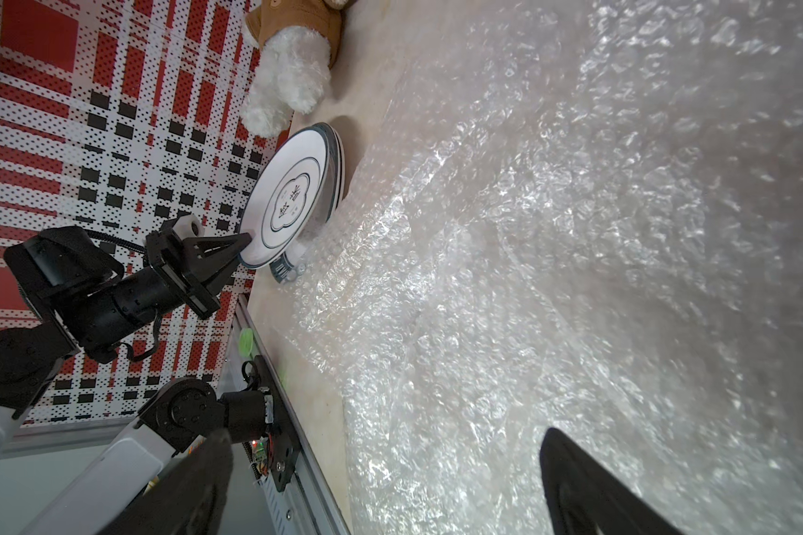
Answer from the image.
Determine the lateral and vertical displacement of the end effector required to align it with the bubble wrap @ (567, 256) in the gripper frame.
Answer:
Right 3.8 inches / up 1.0 inches.
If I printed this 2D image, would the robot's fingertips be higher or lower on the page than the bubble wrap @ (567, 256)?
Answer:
Lower.
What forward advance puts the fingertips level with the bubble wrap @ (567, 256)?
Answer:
About 3.4 inches.
